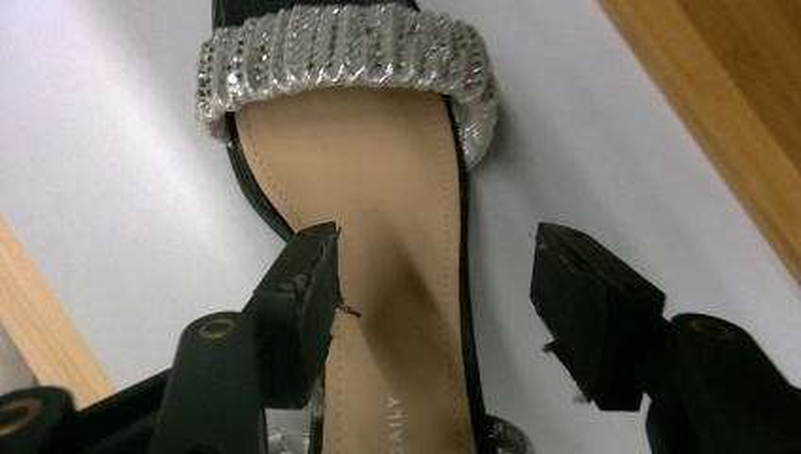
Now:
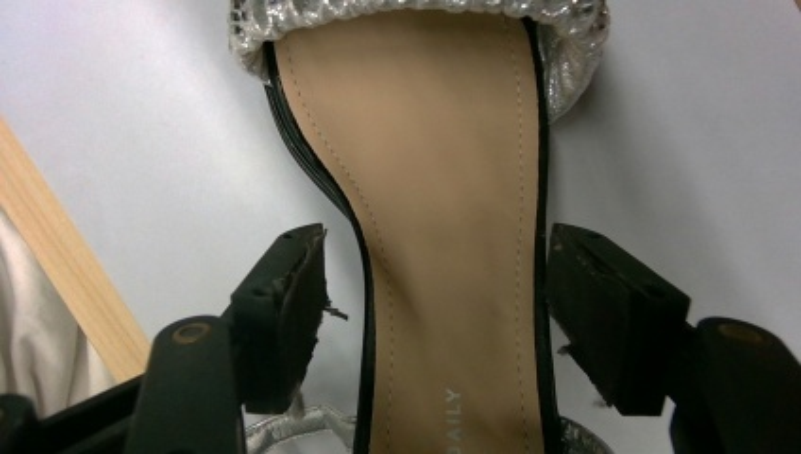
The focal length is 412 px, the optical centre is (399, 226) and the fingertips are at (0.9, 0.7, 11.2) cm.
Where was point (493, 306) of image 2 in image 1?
[425, 323]
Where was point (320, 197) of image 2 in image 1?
[276, 242]
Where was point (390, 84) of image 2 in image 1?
[333, 142]
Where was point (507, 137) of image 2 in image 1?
[432, 182]
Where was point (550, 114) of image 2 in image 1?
[467, 163]
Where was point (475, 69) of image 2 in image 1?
[402, 128]
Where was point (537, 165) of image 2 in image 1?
[459, 205]
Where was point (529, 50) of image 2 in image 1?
[446, 113]
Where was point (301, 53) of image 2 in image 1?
[257, 121]
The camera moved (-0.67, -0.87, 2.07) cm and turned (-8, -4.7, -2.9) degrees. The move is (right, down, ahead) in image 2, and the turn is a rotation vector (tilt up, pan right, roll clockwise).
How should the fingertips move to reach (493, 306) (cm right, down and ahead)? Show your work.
Match in image 1: (425, 323)
Lens distortion: small
Without the rotation = (425, 323) rotated by (8, 4.7, 2.9) degrees = (455, 266)
Parallax in y = 266 - 306 = -40 px
Pixels from centre = 266 - 226 = 40 px
Depth = (focal length * move down - pixels from centre * move ahead) / parallax = (412 * (-0.87) - 40 * 2.07) / (-40) = (-358.44 - 82.8) / (-40) = -441.24 / (-40) = 11.0 cm
Right of the camera = (x - centre x) * depth / focal length = (493 - 399) * 11.0 / 412 = 2.5 cm
Down from the camera = (y - centre y) * depth / focal length = (306 - 226) * 11.0 / 412 = 2.1 cm
Offset = (right, down, depth) - fingertips = (2.5, 2.1, 11.0) - (0.9, 0.7, 11.2) = (1.6, 1.4, -0.2) cm
If I closed now, would that point be between the fingertips? maybe
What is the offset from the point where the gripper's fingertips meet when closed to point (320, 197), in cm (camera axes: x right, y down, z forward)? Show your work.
Match in image 1: (276, 242)
Lens distortion: small
Without the rotation = (276, 242) rotated by (8, 4.7, 2.9) degrees = (312, 179)
Parallax in y = 179 - 197 = -18 px
Pixels from centre = 179 - 226 = -47 px
Depth = (focal length * move down - pixels from centre * move ahead) / parallax = (412 * (-0.87) - (-47) * 2.07) / (-18) = (-358.44 - (-97.29)) / (-18) = -261.15 / (-18) = 14.5 cm
Right of the camera = (x - centre x) * depth / focal length = (320 - 399) * 14.5 / 412 = -2.8 cm
Down from the camera = (y - centre y) * depth / focal length = (197 - 226) * 14.5 / 412 = -1.0 cm
Offset = (right, down, depth) - fingertips = (-2.8, -1.0, 14.5) - (0.9, 0.7, 11.2) = (-3.7, -1.7, 3.3) cm
If I closed now, would that point be between the fingertips? no
